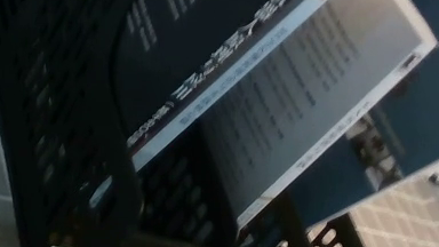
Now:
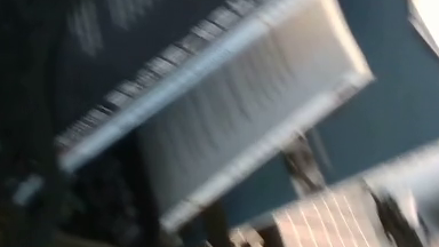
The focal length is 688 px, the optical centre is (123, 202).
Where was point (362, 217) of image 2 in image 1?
[434, 210]
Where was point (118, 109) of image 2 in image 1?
[179, 101]
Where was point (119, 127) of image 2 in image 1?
[181, 120]
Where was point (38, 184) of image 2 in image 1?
[108, 186]
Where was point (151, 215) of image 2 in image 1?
[223, 214]
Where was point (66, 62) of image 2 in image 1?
[128, 62]
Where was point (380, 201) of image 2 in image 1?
out of view
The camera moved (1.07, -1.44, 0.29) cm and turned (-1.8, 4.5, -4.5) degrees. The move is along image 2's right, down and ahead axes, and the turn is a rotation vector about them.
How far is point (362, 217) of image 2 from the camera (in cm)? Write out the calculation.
In image 1: (434, 210)
Lens distortion: small
With the camera's turn undone = (434, 210) rotated by (1.8, -4.5, 4.5) degrees = (370, 210)
Disparity in x = 370 - 362 = 8 px, too small to triangulate
Depth by eye ≈ 111.1 cm
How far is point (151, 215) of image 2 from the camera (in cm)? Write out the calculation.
In image 1: (223, 214)
Lens distortion: small
With the camera's turn undone = (223, 214) rotated by (1.8, -4.5, 4.5) degrees = (168, 198)
Disparity in x = 168 - 151 = 17 px
Pixels from centre = 168 - 123 = 45 px
Depth = (focal length × move right - pixels from centre × move ahead) / disparity = (688 × 1.07 - 45 × 0.29) / 17 = (736.16 - 13.05) / 17 = 723.11 / 17 = 42.5 cm
